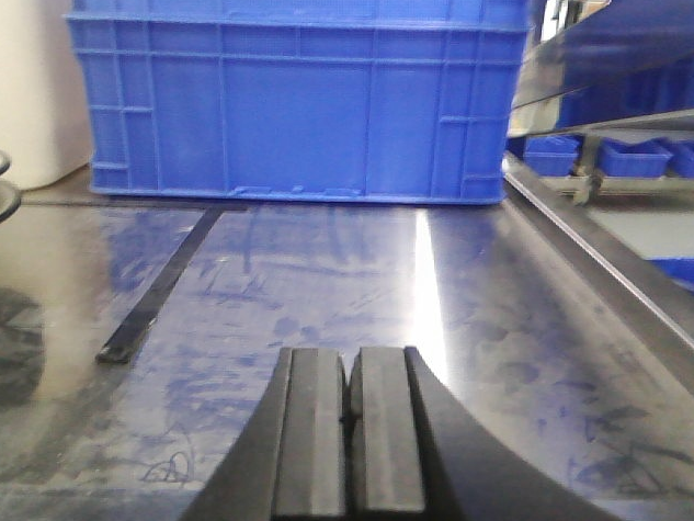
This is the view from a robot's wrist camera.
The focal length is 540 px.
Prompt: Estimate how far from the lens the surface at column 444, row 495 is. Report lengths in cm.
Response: 6.8 cm or so.

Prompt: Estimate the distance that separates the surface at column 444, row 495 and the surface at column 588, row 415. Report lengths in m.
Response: My estimate is 0.208 m.

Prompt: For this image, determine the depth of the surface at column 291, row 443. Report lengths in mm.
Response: Around 81 mm.

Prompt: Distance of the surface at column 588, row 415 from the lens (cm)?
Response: The surface at column 588, row 415 sits about 24.8 cm away.

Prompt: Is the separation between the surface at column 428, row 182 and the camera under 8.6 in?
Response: nope

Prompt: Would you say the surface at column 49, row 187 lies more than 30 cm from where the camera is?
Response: yep

